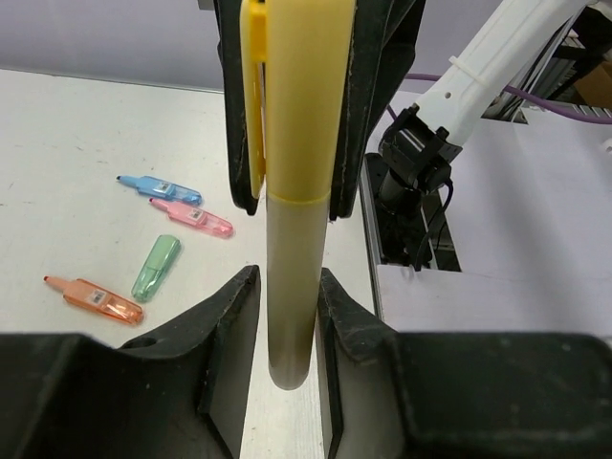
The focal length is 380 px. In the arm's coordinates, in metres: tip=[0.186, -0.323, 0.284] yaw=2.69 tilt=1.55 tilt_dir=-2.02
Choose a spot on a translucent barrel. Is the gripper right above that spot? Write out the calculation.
Translucent barrel: pixel (292, 288)
Going straight down, the gripper lands at: (257, 421)
Gap right in the picture ≈ -0.001 m
Gap up in the picture ≈ -0.030 m, after correcting for the viewing angle (in raw pixels, the point is above the landing spot)
Picture right, in the arm's axes = (cos(yaw), sin(yaw)) = (cos(2.69), sin(2.69)) = (-0.900, 0.436)
Picture up, in the arm's axes = (-sin(yaw), cos(yaw)) = (-0.436, -0.900)
Move = gap right × picture right + gap up × picture up = -0.001 × (-0.900, 0.436) + (-0.030) × (-0.436, -0.900) = (0.014, 0.027) m
New position = tip + move = (0.186, -0.323) + (0.014, 0.027) = (0.200, -0.296) m
Length of the move = √(0.014² + 0.027²) = 0.030 m
Lined up (within 0.02 m)? 0.030 ≥ 0.02, so no
